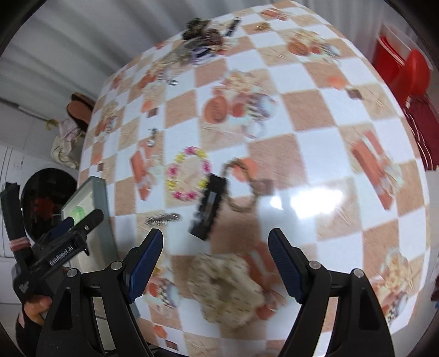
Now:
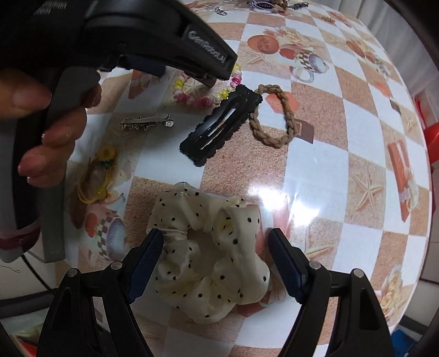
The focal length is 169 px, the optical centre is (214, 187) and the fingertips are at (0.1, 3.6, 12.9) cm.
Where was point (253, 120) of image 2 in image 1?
[227, 198]
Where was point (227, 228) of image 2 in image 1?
[229, 274]
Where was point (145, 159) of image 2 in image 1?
[173, 243]
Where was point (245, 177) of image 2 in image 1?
[234, 238]
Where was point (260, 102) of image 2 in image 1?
[226, 183]
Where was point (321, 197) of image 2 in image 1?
[291, 233]
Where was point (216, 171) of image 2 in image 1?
[216, 240]
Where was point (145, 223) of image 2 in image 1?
[187, 281]
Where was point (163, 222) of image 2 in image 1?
[196, 279]
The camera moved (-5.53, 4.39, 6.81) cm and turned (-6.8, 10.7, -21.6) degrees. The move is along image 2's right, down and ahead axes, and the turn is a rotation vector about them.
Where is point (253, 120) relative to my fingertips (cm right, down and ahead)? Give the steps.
Same point in image 1: (227, 198)
Lens distortion: small
Corrected for the turn = (227, 198) rotated by (6.8, -10.7, 21.6) degrees = (195, 176)
Parallax in x = 195 - 253 = -58 px
Pixels from centre = 195 - 214 = -19 px
Depth = (focal length * move right - pixels from centre * move ahead) / parallax = (169 * (-5.53) - (-19) * 6.81) / (-58) = (-934.57 - (-129.39)) / (-58) = -805.18 / (-58) = 13.9 cm
Right of the camera ≈ 3.5 cm
Down from the camera ≈ -6.0 cm
Offset = (right, down, depth) - fingertips = (3.5, -6.0, 13.9) - (0.1, 3.6, 12.9) = (3.4, -9.6, 1.0) cm
If I closed now, would that point be between the fingertips? no
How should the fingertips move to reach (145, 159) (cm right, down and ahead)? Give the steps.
Same point in image 1: (173, 243)
Lens distortion: too large to triangulate
Estimated depth ≈ 14.4 cm
Right of the camera ≈ -6.3 cm
Down from the camera ≈ -2.5 cm
Offset = (right, down, depth) - fingertips = (-6.3, -2.5, 14.4) - (0.1, 3.6, 12.9) = (-6.4, -6.1, 1.5) cm
If I closed now, would that point be between the fingertips? no
